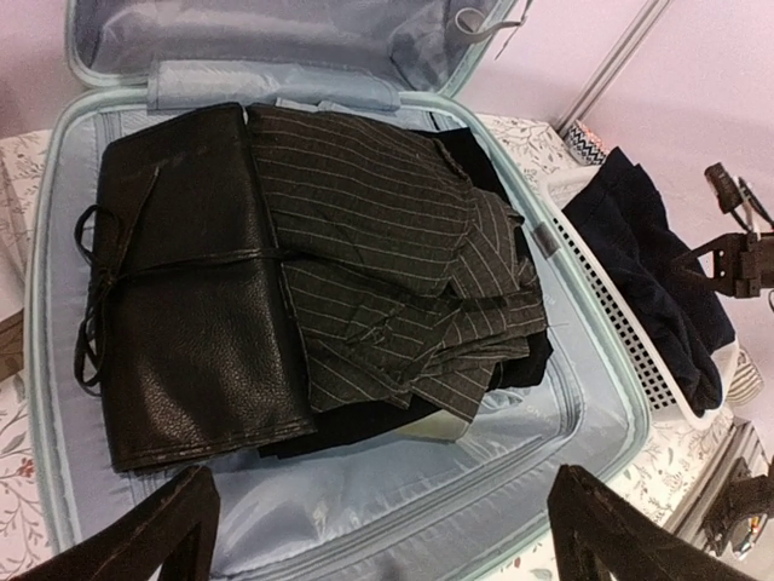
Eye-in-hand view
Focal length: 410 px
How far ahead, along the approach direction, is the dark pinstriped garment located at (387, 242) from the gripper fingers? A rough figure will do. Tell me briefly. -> 17 centimeters in the pointing direction.
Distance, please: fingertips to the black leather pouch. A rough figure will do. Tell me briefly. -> Approximately 16 centimeters.
